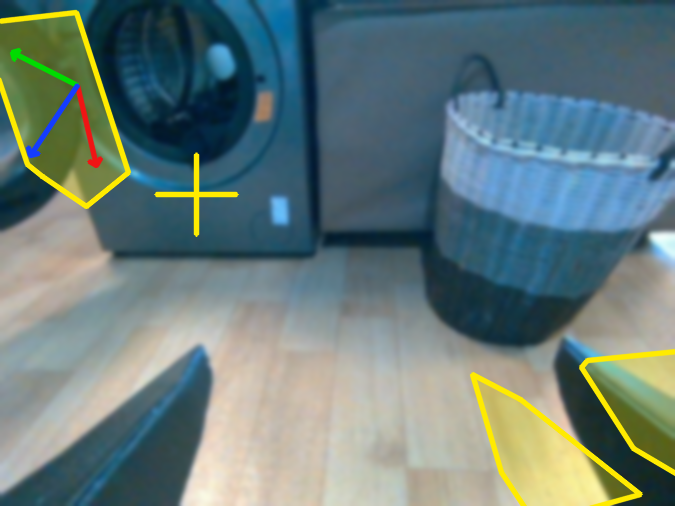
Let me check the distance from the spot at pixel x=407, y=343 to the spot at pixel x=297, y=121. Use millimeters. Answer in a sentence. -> I'd say 546 mm.
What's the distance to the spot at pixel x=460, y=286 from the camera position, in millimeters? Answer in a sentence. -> That's 856 mm.
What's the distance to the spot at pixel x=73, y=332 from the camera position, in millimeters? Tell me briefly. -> Looks like 932 mm.
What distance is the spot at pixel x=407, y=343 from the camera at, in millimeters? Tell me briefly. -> Roughly 894 mm.
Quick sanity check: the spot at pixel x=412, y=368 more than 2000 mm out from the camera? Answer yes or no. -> No
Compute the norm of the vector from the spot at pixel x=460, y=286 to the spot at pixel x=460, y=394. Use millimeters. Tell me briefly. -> Roughly 215 mm in a straight line.
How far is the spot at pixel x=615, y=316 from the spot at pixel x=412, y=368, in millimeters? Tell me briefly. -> ~482 mm
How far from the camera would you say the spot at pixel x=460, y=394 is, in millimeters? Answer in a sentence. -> It's roughly 764 mm from the lens.
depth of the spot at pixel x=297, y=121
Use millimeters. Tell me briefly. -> 945 mm, roughly.
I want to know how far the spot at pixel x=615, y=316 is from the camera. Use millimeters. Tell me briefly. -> Approximately 917 mm.
